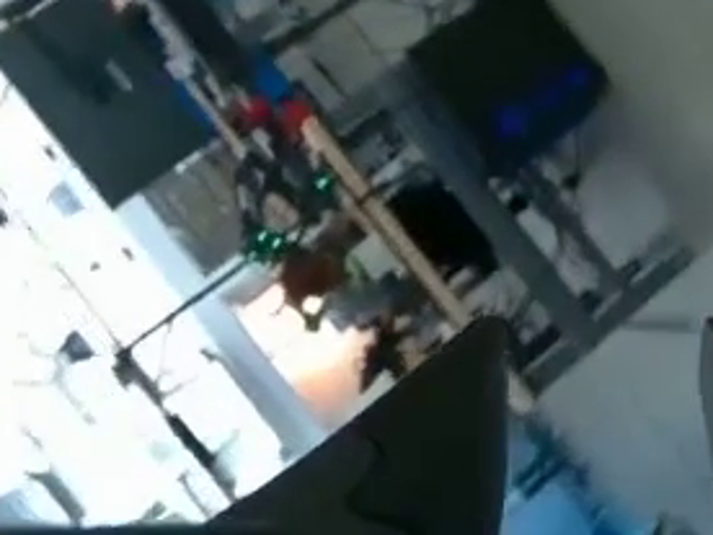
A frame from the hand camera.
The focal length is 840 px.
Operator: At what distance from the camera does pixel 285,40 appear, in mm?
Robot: 3760 mm
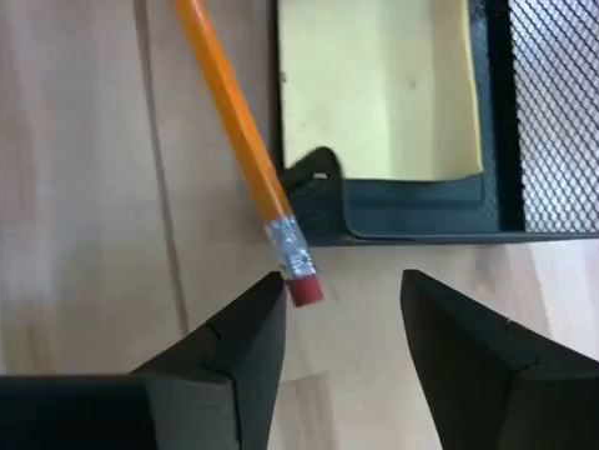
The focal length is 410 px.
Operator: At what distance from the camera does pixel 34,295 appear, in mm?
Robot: 111 mm
